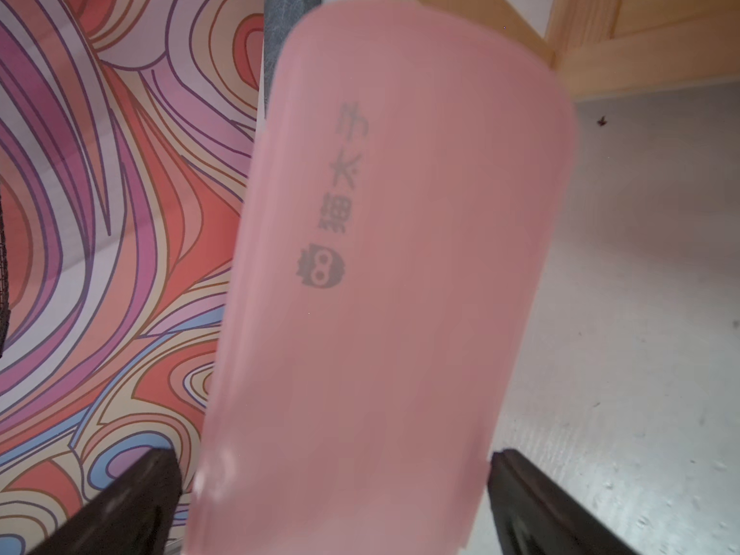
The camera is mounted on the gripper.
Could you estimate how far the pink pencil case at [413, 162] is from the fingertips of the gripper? About 0.081 meters.
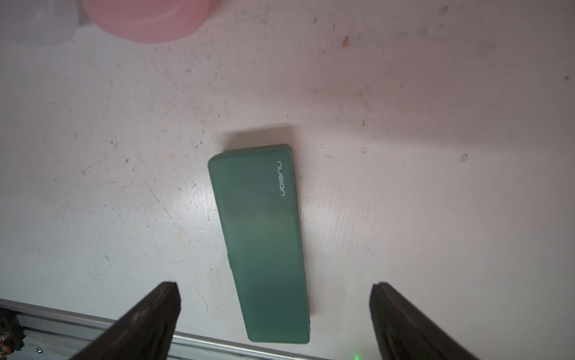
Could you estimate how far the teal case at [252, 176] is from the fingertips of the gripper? About 0.086 meters.
